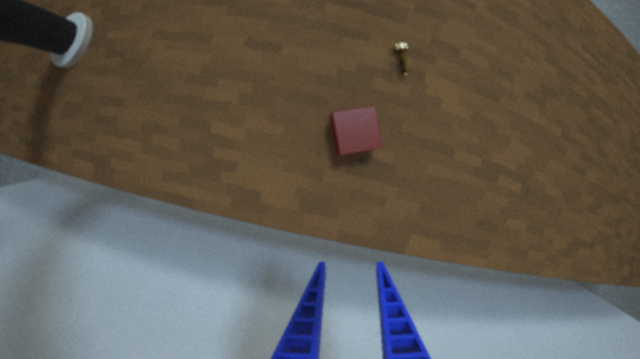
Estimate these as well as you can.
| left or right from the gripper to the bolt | Right. |
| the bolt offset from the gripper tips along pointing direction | 0.269 metres. |
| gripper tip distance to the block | 0.197 metres. |
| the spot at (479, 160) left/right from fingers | 0.176 metres to the right. |
